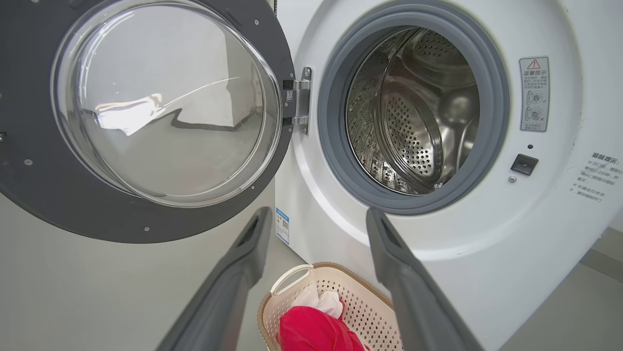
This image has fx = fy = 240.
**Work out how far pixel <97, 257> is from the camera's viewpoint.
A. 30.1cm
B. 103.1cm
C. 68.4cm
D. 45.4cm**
C

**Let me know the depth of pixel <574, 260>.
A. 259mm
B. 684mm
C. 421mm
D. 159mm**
A

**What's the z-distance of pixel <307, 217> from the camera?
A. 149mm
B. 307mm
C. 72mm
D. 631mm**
D

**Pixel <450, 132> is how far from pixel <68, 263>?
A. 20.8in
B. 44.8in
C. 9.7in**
B

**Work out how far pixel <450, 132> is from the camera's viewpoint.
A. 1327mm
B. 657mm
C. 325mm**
B

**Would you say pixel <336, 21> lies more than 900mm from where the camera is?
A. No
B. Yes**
A

